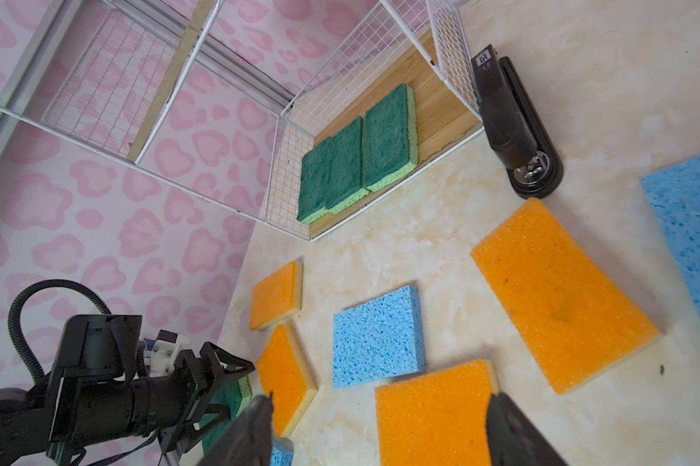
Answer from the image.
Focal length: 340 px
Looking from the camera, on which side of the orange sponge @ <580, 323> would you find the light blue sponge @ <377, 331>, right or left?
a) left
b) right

a

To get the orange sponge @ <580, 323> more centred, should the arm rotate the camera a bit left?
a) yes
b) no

b

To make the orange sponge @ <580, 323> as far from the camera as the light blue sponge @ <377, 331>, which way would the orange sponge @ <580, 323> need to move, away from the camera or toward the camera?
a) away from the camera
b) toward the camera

a

